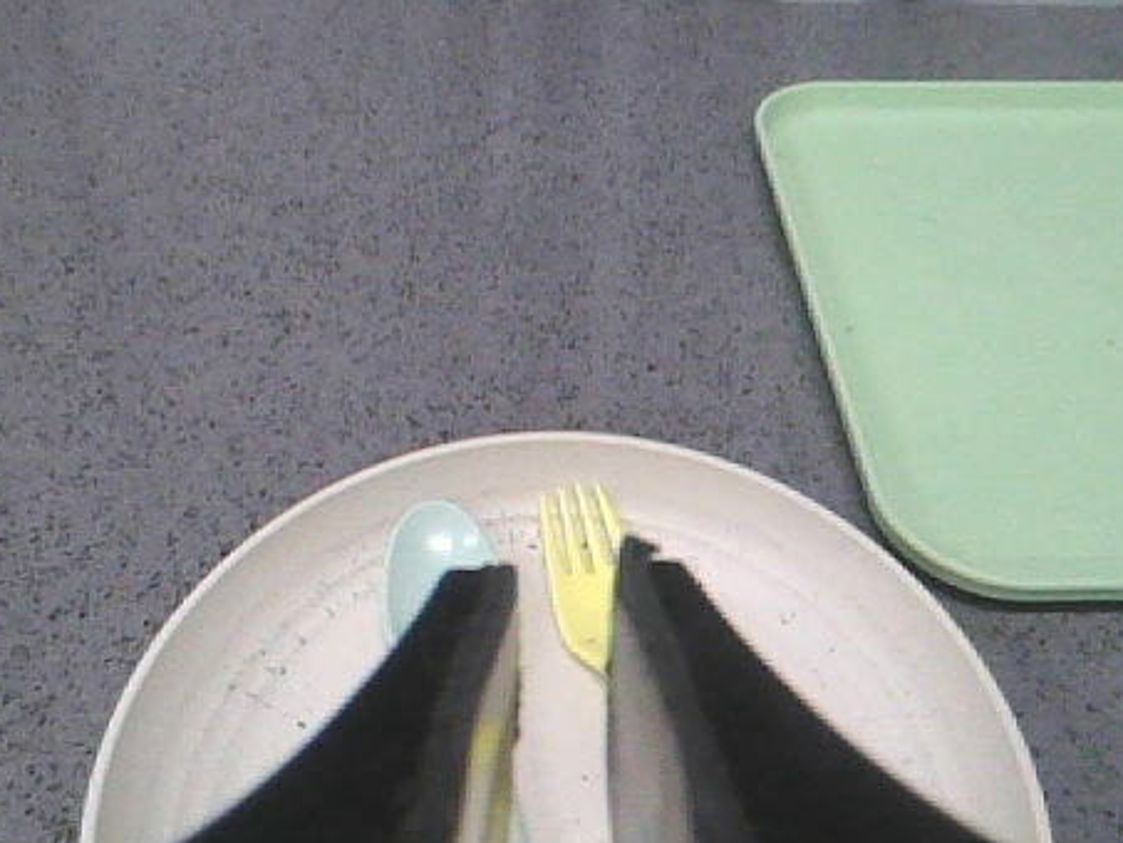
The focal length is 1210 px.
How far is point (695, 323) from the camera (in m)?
0.412
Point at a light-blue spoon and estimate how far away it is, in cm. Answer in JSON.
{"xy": [437, 539], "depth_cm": 31.9}
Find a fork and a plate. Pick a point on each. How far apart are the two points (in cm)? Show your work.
Fork: at (578, 519), depth ≈ 33.1 cm
Plate: at (276, 635), depth ≈ 30.2 cm
Difference across the image ≈ 7.9 cm
Depth difference = 33.1 − 30.2 = 2.9 cm
Straight-line distance = √(difference across the image² + depth difference²) = √(7.9² + 2.9²) = 8.4 cm
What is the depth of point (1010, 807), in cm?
26.1
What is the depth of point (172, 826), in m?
0.264
